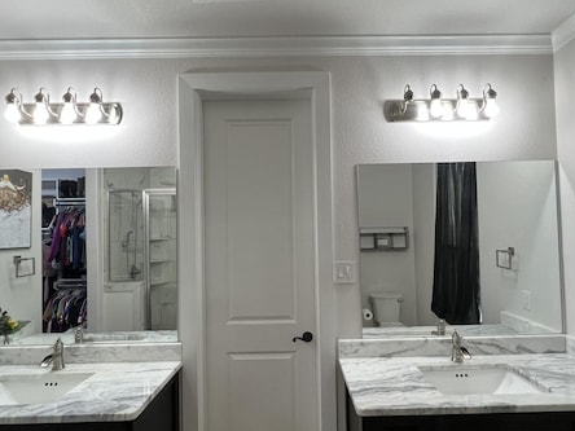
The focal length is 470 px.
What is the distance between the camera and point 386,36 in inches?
100.0

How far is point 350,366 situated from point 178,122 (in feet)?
5.22

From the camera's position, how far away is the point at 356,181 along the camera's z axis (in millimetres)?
2562

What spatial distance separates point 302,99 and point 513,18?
1.17 meters

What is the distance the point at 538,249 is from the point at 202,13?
2.12 m

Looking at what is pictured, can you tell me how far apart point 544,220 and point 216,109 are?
6.41 feet

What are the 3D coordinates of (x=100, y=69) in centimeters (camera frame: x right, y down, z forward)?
(-102, -80, 262)

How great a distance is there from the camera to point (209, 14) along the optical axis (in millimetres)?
2289

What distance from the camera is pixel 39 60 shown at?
2.62 metres

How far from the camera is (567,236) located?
2462 mm

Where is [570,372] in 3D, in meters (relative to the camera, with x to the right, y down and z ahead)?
(1.33, 0.74, 2.15)

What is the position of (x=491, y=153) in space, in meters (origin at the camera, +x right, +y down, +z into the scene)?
(1.13, -0.34, 2.57)

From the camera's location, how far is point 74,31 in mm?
2464

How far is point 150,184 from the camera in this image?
2562 millimetres

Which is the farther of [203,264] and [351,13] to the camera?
[203,264]

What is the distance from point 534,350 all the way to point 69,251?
8.39ft

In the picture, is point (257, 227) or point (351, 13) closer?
point (351, 13)

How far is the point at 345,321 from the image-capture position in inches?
99.6

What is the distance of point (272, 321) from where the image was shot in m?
2.73

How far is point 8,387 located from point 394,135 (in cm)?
234
